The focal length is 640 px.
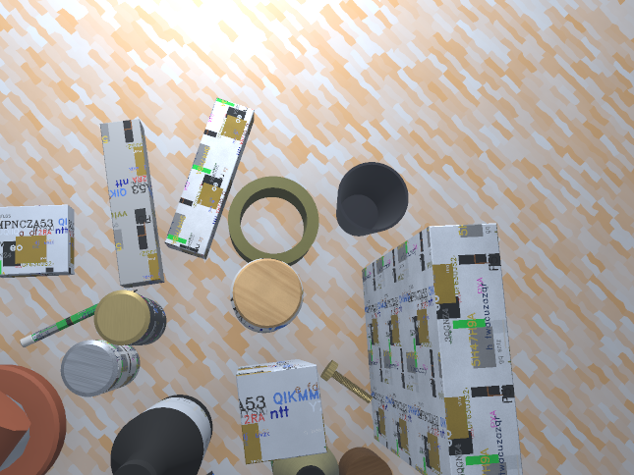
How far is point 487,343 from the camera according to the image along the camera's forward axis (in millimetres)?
477

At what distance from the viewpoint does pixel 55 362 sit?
2.357 feet

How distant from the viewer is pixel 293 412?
0.535 meters

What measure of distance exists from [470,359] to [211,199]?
37.0cm

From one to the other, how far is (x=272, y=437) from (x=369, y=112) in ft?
1.436

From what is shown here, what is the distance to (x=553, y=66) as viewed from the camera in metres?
0.844

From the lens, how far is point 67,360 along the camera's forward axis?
0.593 metres

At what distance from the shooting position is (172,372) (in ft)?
2.397

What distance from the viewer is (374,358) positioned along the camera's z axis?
2.351 ft

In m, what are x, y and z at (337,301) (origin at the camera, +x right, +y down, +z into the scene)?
(0.024, 0.077, 0.764)

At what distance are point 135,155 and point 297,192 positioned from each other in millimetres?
190

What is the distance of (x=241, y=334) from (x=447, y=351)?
33.1 centimetres

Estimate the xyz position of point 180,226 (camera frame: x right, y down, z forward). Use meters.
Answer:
(-0.154, -0.013, 0.720)

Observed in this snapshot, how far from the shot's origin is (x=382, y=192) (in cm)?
74.9

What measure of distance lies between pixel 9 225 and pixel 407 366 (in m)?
0.465

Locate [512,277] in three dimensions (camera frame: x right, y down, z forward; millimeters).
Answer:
(239, 49, 792)

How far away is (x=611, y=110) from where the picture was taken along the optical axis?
0.843 meters
